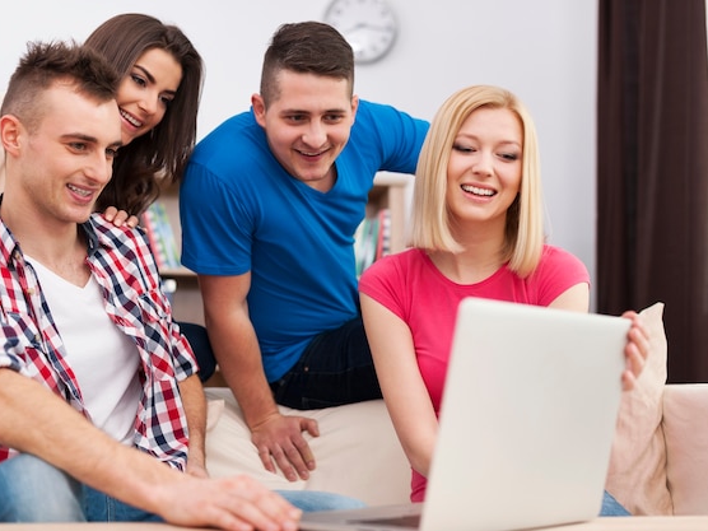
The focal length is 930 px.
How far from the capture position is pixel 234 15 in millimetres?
3684

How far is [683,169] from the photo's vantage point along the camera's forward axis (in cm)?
297

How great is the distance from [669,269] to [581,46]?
1.22 m

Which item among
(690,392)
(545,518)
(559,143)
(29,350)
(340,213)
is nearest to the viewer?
(545,518)

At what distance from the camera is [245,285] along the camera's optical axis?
6.83 feet

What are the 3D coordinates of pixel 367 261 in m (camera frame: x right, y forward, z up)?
(0.05, 3.43, 0.01)

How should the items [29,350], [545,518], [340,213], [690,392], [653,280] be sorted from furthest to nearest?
[653,280] > [340,213] > [690,392] > [29,350] > [545,518]

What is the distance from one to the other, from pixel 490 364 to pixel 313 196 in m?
1.33

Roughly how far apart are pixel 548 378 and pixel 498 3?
319 centimetres

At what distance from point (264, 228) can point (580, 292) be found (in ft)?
2.49

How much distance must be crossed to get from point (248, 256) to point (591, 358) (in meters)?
1.23

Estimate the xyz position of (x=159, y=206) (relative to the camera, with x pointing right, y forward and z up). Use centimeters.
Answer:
(-72, 344, 22)

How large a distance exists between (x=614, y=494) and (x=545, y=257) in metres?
0.54

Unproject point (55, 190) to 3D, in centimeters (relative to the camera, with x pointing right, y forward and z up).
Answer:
(-48, 149, 12)

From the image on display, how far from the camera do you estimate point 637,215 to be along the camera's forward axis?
323 centimetres

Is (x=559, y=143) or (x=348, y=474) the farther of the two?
(x=559, y=143)

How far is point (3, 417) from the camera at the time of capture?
1136 mm

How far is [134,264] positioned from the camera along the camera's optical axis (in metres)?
1.63

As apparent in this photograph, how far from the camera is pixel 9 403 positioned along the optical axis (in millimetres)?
1138

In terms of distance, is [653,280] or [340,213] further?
[653,280]

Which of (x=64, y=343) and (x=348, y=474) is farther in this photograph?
(x=348, y=474)

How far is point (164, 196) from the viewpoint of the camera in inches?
142

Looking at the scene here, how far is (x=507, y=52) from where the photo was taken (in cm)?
383
